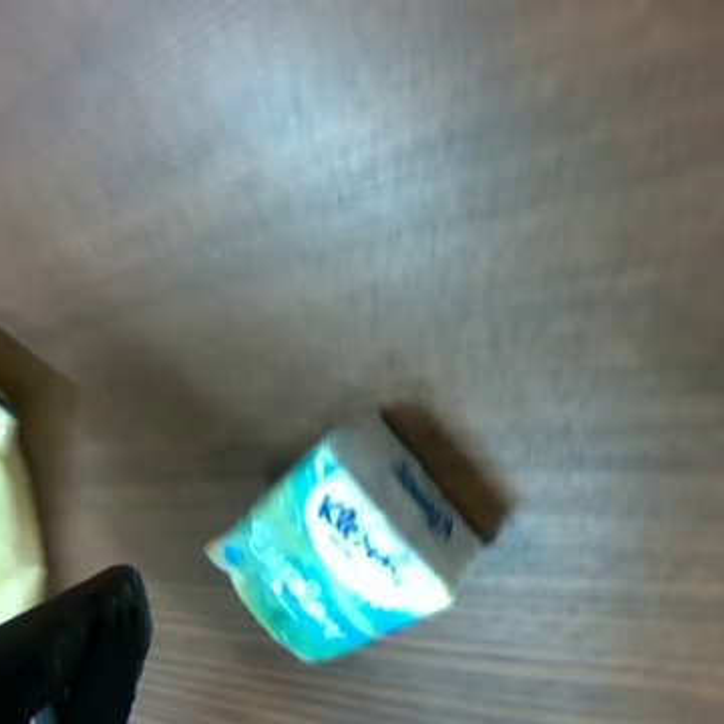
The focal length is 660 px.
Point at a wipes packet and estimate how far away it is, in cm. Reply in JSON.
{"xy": [342, 556], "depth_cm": 16.4}
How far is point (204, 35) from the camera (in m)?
0.16
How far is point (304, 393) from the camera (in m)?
0.19
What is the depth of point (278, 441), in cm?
20.4
